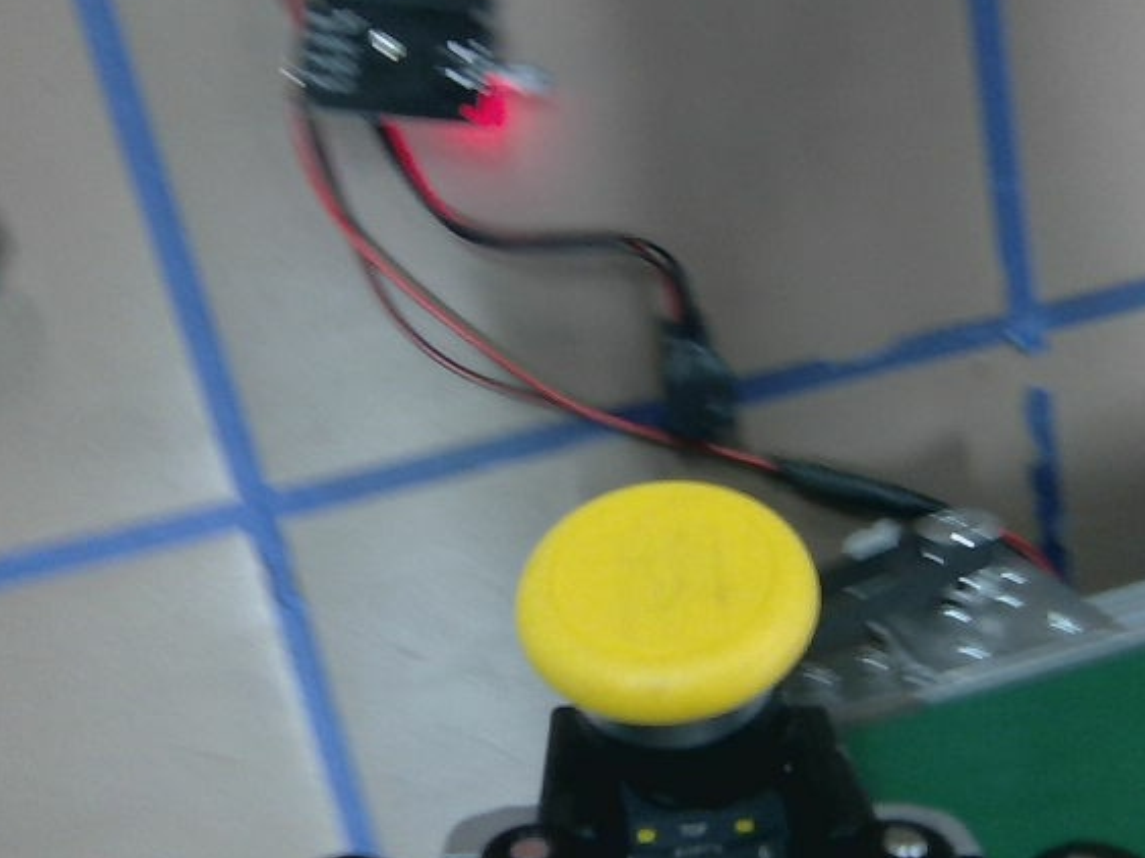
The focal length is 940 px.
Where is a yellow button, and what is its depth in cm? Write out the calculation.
Pixel: (670, 600)
Edge pixels: (517, 603), (818, 603)
Apparent size = 818 - 517 = 301 px
Actual size ~ 4.3 cm
Depth = focal length * actual size / apparent size = 940 * 4.3 / 301 = 13.4 cm
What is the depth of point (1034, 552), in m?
0.307
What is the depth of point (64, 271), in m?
0.266
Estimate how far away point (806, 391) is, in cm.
29.2
